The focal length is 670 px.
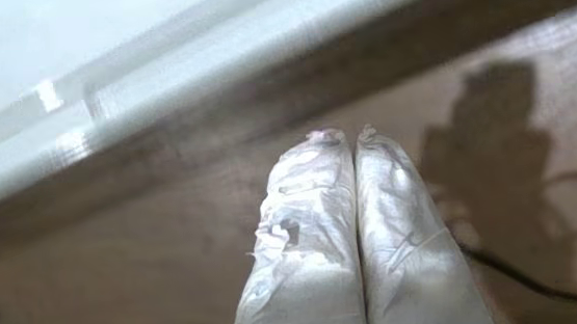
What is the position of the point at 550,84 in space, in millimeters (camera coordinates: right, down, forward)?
(295, -86, 763)

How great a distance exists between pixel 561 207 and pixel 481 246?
104 millimetres

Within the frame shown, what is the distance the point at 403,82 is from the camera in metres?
0.817

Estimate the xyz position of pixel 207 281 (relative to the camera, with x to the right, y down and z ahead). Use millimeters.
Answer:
(-116, 172, 953)

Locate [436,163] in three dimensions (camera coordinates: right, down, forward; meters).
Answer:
(0.179, 0.003, 0.819)

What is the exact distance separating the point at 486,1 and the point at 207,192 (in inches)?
17.04

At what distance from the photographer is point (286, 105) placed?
87.1cm

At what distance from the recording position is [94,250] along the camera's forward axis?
100.6 cm

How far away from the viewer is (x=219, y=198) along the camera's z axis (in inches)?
36.35

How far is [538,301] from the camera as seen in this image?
2.660ft

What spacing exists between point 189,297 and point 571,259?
516 mm

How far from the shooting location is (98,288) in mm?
1017

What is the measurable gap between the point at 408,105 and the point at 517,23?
0.153 metres

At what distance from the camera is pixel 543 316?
2.665 feet

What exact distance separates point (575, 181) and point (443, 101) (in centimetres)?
17.7

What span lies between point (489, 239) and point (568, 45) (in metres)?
0.243

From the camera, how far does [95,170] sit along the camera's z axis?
981 millimetres

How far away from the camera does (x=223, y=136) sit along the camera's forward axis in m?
0.906
